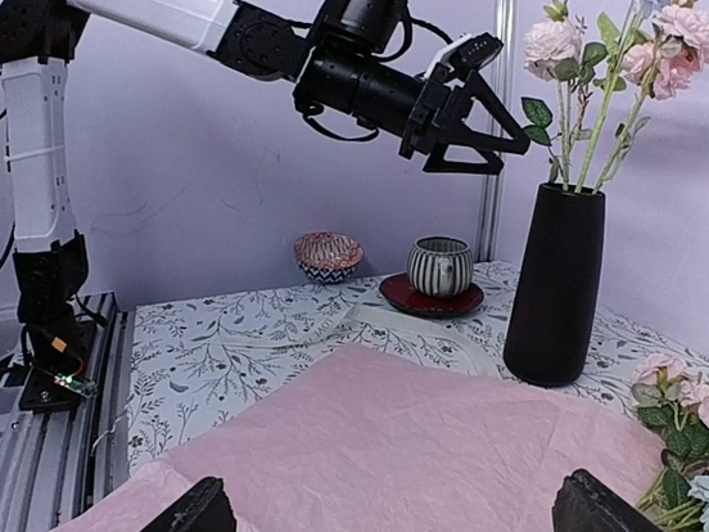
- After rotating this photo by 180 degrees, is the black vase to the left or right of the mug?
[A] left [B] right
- [A] left
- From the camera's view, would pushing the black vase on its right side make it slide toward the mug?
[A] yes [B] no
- [A] yes
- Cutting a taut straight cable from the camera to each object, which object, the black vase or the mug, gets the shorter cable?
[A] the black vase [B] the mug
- [A] the black vase
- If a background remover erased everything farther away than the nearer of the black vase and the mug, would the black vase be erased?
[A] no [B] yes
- [A] no
